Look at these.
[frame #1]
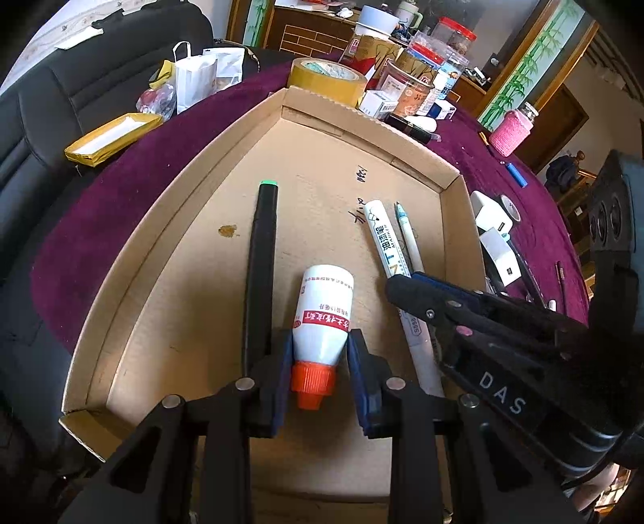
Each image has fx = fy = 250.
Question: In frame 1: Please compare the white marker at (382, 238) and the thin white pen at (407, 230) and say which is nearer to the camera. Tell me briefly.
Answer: The white marker is nearer.

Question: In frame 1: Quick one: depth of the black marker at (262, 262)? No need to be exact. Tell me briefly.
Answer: Looks like 0.14 meters.

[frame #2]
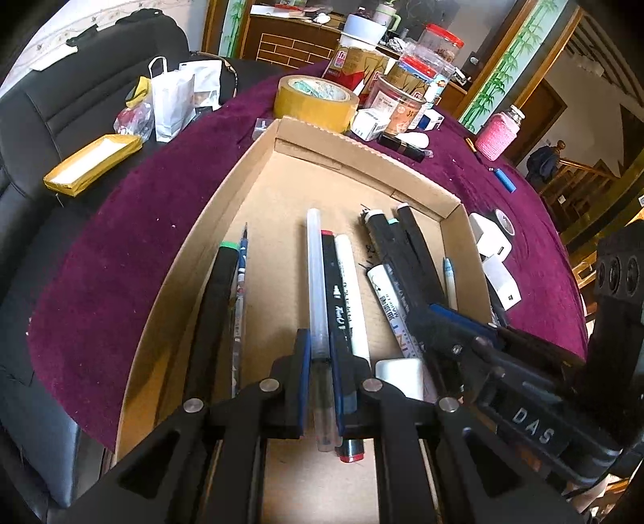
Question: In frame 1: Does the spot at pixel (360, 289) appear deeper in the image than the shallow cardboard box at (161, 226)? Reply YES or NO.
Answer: YES

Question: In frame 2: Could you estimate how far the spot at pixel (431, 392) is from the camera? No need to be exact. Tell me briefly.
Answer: The spot at pixel (431, 392) sits about 0.13 meters away.

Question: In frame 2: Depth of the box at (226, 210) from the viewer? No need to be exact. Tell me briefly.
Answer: Its depth is about 0.15 meters.

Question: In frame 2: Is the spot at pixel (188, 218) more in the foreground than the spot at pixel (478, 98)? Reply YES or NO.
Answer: YES

